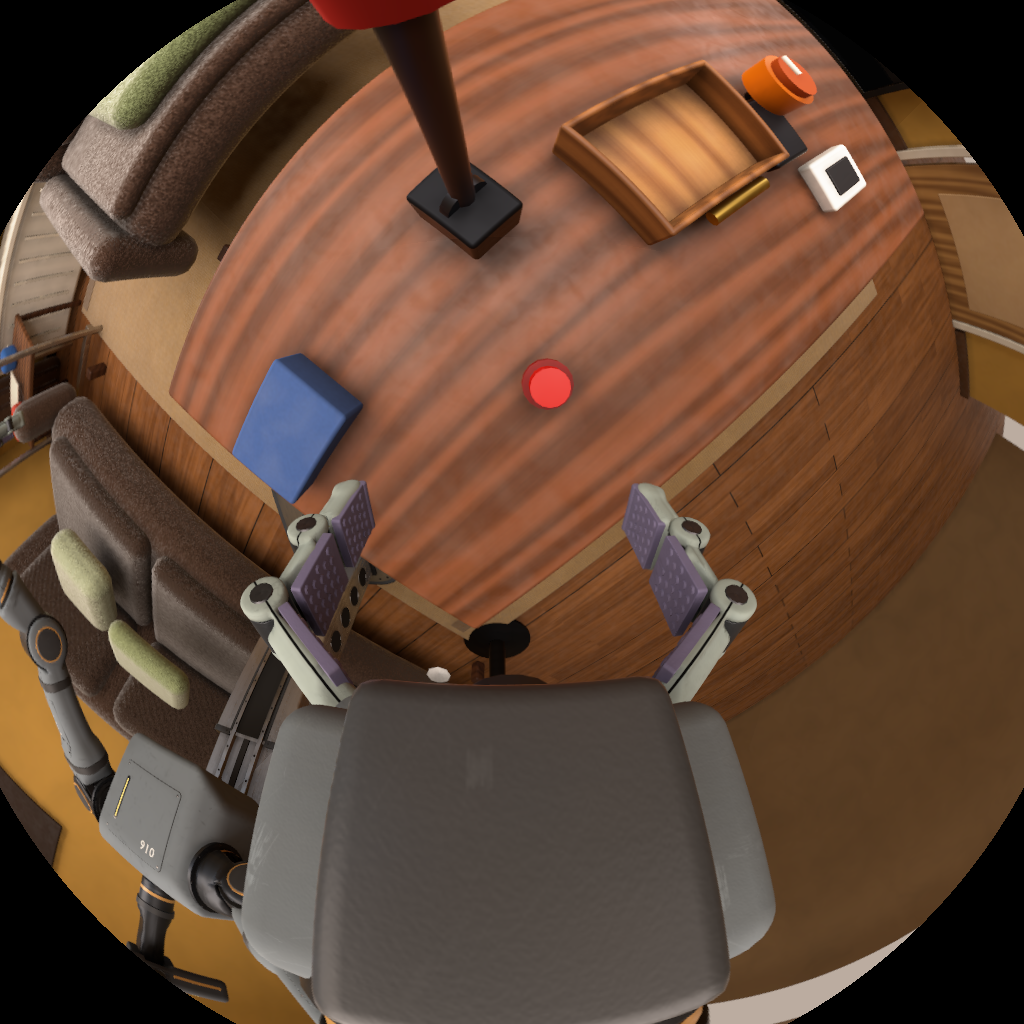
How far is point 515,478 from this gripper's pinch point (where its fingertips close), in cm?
25.5

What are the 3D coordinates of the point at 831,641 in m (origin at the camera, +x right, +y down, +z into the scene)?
(3.045, 1.234, 2.188)

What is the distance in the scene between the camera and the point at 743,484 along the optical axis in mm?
1295

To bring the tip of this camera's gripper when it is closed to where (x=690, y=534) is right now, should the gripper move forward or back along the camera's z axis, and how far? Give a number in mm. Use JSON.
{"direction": "back", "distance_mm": 33}

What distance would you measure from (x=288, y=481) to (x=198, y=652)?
1522mm

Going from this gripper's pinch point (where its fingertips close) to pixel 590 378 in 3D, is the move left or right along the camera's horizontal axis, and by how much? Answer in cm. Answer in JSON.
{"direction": "right", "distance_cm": 8.6}

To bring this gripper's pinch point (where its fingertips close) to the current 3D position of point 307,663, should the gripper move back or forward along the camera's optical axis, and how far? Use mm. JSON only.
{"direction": "back", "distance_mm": 76}

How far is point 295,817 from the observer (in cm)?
2.8

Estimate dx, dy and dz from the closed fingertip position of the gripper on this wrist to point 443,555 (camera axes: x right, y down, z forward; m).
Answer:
(-0.083, 0.060, 0.305)

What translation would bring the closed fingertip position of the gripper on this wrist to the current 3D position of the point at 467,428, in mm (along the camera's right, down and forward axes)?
(-42, -85, 221)

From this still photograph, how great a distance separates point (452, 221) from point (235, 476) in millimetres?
1479

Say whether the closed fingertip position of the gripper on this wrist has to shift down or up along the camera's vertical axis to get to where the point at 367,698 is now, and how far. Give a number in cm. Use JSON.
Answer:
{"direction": "down", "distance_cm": 2.0}

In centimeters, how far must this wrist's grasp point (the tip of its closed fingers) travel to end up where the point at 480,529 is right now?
28.9

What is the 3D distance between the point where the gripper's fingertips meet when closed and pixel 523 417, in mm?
237

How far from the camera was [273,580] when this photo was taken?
82 millimetres

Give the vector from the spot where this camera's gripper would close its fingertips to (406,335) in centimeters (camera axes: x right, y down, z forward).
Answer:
(-9.9, -17.1, 16.7)

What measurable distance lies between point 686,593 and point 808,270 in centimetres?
48.4

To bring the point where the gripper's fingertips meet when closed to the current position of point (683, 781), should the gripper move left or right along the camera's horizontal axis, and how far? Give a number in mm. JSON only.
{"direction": "right", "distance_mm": 19}

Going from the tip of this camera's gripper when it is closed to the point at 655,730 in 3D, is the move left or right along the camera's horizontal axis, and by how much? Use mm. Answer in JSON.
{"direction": "right", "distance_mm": 18}

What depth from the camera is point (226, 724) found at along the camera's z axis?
474mm
